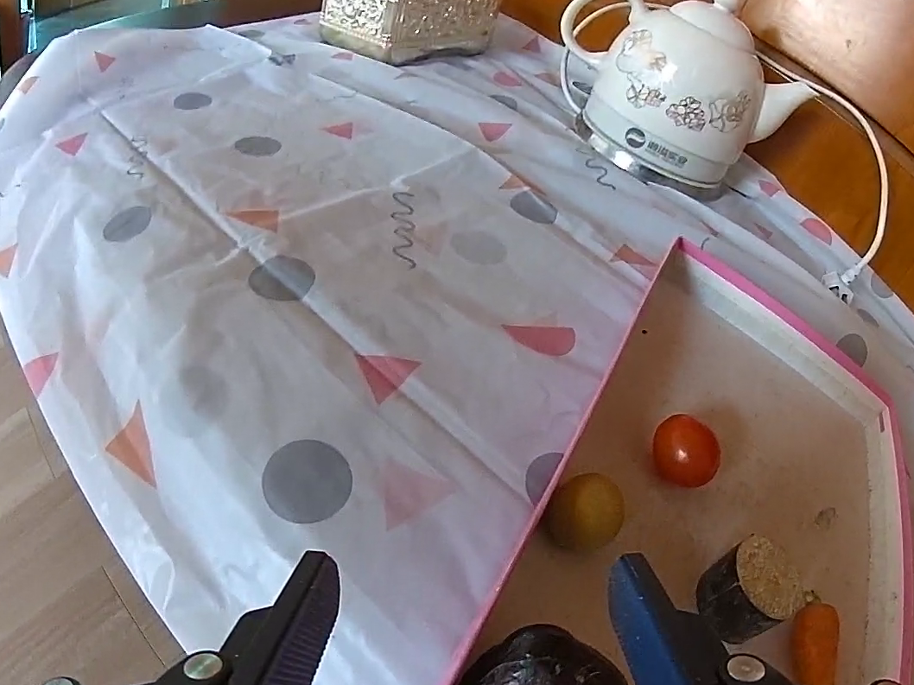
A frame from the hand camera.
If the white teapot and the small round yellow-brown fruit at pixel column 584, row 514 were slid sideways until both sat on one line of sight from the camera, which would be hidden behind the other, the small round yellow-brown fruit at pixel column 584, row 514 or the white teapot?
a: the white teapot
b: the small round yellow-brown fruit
a
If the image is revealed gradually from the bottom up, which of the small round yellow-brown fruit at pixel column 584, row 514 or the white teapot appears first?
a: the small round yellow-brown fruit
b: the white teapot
a
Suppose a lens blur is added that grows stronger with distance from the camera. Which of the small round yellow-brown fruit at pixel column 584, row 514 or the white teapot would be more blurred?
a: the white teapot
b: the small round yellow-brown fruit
a
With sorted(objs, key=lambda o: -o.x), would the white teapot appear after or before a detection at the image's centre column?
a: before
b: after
a
